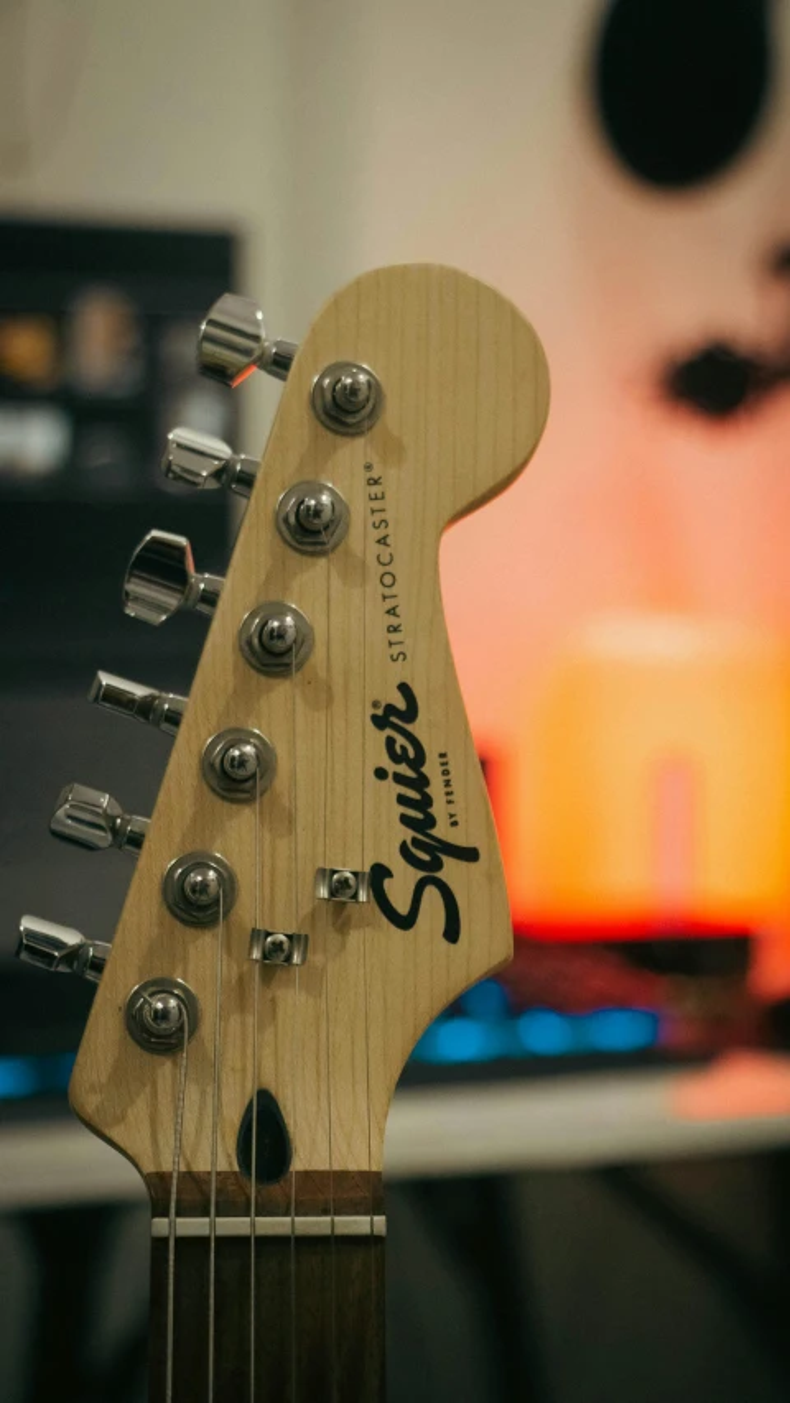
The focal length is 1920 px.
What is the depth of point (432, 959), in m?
0.354
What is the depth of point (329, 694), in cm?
35.1
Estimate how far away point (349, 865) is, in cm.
35.0
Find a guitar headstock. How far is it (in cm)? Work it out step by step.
Location: (316, 740)
Edge pixels: (231, 1168), (408, 267)
Size in the image = √((408 - 231)² + (1168 - 267)²) = 918 px
True size ≈ 16.7 cm
Depth = focal length × true size / size in the image = 1920 × 16.7 / 918 = 34.9 cm
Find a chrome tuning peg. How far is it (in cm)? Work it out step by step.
Location: (167, 579)
Edge pixels: (127, 569), (219, 594)
Size in the image = √((219 - 127)² + (594 - 569)²) = 95 px
True size ≈ 1.7 cm
Depth = focal length × true size / size in the image = 1920 × 1.7 / 95 = 34.4 cm
